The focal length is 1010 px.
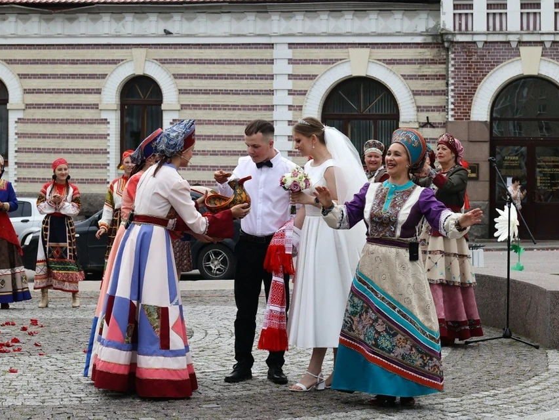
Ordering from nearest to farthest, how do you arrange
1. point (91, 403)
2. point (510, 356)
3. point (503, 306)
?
point (91, 403) < point (510, 356) < point (503, 306)

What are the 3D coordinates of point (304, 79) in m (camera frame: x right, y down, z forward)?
(0.59, -3.08, 23.72)

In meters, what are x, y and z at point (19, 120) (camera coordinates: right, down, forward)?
(-6.32, -2.17, 24.43)

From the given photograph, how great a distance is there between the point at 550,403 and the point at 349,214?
1.89 metres

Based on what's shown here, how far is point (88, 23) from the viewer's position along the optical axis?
79.4 feet

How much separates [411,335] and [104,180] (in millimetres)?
18300

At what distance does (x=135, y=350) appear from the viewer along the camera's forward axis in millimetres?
7061

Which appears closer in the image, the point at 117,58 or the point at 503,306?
the point at 503,306

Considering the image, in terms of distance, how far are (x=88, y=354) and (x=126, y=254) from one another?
1.10 meters

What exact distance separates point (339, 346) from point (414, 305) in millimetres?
617

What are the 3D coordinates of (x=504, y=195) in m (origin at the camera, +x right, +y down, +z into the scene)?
(5.32, -0.33, 23.84)

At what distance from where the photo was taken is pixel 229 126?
78.1 feet

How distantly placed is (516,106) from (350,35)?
4.26 m

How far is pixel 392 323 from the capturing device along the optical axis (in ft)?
22.2

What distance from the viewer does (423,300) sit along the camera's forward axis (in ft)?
22.4

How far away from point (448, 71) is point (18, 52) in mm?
10333

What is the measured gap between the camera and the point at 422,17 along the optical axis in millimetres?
23474

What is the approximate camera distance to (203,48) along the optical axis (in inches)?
939

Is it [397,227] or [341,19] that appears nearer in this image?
[397,227]

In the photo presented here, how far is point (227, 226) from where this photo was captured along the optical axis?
7339mm

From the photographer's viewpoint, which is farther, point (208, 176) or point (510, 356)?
point (208, 176)

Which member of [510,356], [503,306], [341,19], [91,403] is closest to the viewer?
[91,403]

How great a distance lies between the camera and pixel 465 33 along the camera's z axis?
23179 mm
